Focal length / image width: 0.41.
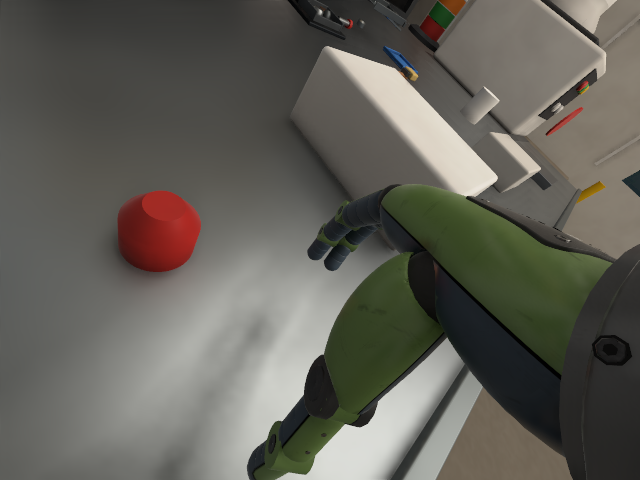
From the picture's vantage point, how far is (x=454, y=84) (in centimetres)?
176.8

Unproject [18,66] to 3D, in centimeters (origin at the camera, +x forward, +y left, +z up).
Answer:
(28.0, 30.6, 17.6)

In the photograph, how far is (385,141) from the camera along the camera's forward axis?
37.9 centimetres

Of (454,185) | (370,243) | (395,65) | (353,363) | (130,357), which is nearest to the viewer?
(353,363)

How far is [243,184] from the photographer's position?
347 millimetres

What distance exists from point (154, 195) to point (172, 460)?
18.5 centimetres

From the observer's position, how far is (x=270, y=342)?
25.4 cm

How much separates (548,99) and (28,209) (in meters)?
2.205

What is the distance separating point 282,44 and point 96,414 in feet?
2.526

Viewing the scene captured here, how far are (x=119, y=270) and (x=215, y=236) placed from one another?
87 millimetres

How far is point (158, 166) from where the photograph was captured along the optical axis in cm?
29.8

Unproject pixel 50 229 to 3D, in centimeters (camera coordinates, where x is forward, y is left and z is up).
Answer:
(21.6, 21.1, 0.8)

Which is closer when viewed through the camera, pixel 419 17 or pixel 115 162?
pixel 115 162

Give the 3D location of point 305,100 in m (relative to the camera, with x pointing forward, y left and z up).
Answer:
(0.451, 0.024, 0.228)

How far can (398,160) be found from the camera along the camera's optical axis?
1.227ft

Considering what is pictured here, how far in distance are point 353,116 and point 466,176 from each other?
0.183 m

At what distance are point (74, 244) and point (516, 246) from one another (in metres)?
0.285

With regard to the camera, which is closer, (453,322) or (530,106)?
(453,322)

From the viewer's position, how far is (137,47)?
0.390 metres

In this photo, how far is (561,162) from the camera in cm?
325.5

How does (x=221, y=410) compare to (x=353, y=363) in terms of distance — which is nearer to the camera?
(x=353, y=363)

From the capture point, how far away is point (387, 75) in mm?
484

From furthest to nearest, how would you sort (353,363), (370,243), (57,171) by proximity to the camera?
(370,243)
(57,171)
(353,363)
